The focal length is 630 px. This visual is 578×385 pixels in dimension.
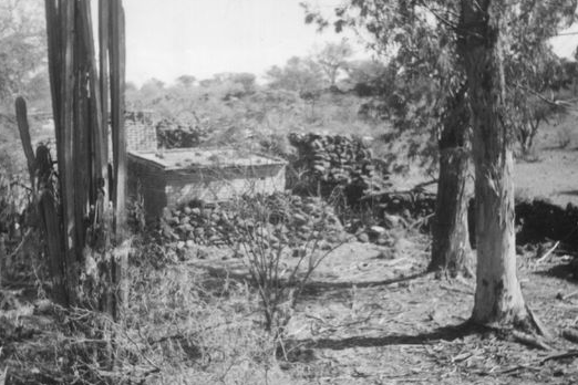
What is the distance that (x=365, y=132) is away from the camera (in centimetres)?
2216

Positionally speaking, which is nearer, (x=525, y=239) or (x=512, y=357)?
(x=512, y=357)

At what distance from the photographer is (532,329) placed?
6685 mm

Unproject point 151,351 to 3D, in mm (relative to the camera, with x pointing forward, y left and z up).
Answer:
(4990, 1087, -1253)

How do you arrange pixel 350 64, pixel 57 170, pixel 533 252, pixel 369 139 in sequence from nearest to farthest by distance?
pixel 57 170, pixel 533 252, pixel 369 139, pixel 350 64

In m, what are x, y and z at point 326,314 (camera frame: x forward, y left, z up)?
(8.13, -0.48, -1.58)

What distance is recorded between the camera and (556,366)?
19.4 feet

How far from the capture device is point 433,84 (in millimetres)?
8555

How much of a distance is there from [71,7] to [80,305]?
8.11 feet

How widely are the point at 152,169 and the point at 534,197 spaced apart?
8581mm

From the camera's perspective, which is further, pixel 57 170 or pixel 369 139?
pixel 369 139

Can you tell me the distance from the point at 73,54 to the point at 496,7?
13.2 feet

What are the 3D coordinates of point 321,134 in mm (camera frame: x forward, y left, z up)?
(17890, -922, 1637)

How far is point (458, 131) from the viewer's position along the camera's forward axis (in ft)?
28.7

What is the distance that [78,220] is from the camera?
5.39m

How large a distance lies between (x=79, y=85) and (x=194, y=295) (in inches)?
96.0

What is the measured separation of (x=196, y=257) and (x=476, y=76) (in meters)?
7.25

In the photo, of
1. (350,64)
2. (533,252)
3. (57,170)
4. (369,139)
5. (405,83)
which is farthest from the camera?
(350,64)

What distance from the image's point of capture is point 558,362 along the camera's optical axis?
6.02m

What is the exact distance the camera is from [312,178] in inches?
630

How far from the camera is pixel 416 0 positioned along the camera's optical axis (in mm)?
7039

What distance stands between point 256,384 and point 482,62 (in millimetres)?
3838

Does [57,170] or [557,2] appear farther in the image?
[557,2]
